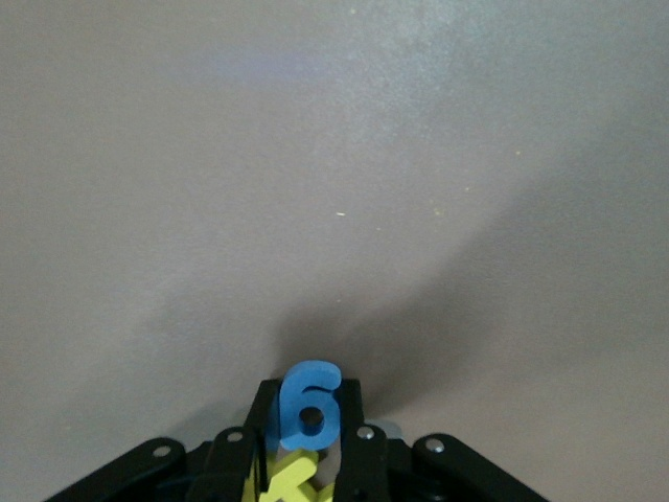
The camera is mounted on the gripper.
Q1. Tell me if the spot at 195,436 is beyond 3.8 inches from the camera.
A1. Yes

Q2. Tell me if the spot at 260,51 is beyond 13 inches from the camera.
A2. No

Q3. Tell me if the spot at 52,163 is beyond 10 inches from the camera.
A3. No

